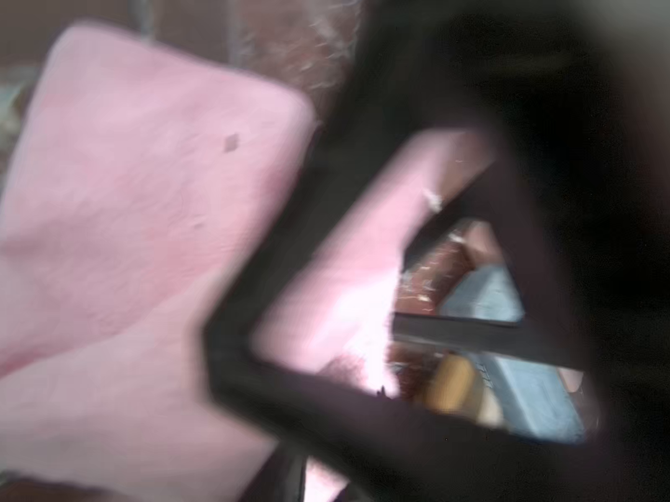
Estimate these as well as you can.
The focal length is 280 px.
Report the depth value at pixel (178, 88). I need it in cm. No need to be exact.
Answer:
approx. 14 centimeters
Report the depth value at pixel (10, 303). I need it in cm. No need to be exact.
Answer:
approx. 10 centimeters
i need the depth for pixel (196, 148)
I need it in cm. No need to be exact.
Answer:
approx. 14 centimeters
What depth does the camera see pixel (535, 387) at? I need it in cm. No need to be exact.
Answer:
approx. 21 centimeters
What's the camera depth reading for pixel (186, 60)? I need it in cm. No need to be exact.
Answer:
approx. 15 centimeters
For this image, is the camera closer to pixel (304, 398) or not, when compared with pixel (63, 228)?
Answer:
yes
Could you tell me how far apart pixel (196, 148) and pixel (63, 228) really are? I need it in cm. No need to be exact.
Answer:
approx. 6 centimeters
